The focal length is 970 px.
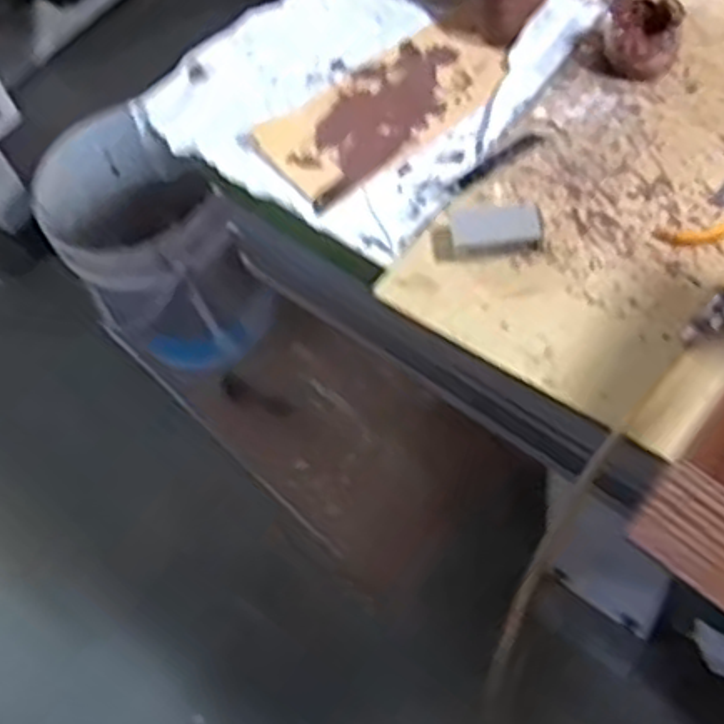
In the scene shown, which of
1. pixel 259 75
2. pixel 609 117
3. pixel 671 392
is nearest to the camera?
pixel 671 392

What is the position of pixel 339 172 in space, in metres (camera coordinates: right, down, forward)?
(-0.019, -0.162, 0.827)

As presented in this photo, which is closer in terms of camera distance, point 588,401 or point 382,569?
point 588,401

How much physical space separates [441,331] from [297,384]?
1064mm

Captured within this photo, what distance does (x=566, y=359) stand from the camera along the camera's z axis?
2.276 feet

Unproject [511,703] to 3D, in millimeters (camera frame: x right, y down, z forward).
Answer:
(199, 450, 1286)

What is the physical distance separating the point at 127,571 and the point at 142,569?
26mm

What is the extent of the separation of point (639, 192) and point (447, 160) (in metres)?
0.165

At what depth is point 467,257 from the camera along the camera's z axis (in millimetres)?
740

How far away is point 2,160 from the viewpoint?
1876mm

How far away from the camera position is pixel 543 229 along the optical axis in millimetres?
735

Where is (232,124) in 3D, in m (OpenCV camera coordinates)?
(-0.113, -0.211, 0.862)

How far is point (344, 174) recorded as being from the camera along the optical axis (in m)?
0.826

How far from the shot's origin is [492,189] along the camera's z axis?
0.781 metres

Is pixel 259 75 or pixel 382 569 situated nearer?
pixel 259 75

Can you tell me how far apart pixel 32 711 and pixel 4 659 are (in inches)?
4.11

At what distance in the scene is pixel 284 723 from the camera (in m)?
1.471

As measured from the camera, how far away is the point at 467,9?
35.25 inches

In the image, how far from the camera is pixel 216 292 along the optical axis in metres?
1.674

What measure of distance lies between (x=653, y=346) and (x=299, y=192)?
1.054ft

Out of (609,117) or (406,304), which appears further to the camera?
(609,117)

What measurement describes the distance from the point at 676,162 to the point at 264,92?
0.371 m

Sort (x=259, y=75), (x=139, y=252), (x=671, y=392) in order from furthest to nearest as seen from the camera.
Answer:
(x=139, y=252) > (x=259, y=75) > (x=671, y=392)
